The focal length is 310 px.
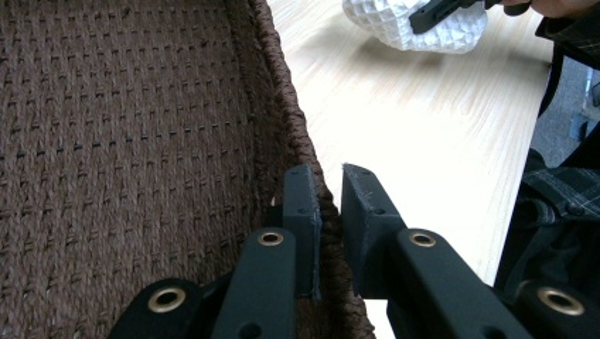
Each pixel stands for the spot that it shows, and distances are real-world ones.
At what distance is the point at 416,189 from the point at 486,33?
0.899 ft

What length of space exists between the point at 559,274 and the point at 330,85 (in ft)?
0.959

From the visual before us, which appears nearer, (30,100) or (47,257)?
(47,257)

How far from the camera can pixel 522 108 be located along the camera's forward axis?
0.336 metres

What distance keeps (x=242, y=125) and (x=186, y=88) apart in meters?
0.062

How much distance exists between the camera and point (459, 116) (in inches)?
12.42

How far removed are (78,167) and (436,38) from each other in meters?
0.318

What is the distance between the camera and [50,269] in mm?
184

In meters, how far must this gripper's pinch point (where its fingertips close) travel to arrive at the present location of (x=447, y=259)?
0.055

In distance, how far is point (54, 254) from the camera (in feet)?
0.619

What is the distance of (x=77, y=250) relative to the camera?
192mm

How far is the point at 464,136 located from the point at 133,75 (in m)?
0.313

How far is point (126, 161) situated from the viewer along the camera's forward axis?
22.4cm

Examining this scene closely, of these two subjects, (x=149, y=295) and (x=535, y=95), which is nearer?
(x=149, y=295)

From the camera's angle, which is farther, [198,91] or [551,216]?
[551,216]

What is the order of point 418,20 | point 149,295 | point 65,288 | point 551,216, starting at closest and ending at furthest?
point 149,295, point 65,288, point 418,20, point 551,216

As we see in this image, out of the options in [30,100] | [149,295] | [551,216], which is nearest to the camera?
[149,295]

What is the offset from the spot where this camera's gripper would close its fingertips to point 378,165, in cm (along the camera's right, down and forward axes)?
(6.0, -1.1, 15.9)

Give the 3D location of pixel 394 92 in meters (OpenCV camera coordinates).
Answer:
(0.098, -0.081, 0.321)

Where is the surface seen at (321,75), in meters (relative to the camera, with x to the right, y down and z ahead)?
(0.023, -0.098, 0.319)

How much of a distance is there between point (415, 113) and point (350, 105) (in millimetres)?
67

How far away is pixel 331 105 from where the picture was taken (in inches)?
11.87

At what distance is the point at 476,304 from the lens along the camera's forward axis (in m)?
0.052

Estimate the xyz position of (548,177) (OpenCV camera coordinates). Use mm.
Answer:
(288, 9, 353)

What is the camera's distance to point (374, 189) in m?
0.093

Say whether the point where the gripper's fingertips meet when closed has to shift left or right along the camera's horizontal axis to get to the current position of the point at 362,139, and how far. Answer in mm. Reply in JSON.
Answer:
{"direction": "right", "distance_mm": 49}

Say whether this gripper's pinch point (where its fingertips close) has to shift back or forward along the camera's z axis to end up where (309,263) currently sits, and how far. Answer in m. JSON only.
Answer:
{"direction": "back", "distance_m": 0.031}
